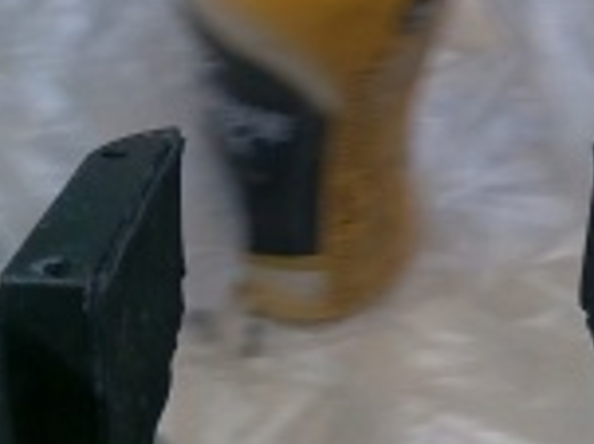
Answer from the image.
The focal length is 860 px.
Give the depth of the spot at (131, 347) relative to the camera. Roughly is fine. Approx. 8 cm
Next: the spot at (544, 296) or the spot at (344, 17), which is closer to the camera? The spot at (344, 17)
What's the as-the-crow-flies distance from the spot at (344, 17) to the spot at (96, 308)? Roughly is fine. Approx. 9 cm
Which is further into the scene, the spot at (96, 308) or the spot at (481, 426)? The spot at (481, 426)
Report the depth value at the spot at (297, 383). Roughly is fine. Approx. 23 cm
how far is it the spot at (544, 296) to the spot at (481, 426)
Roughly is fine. Approx. 4 cm
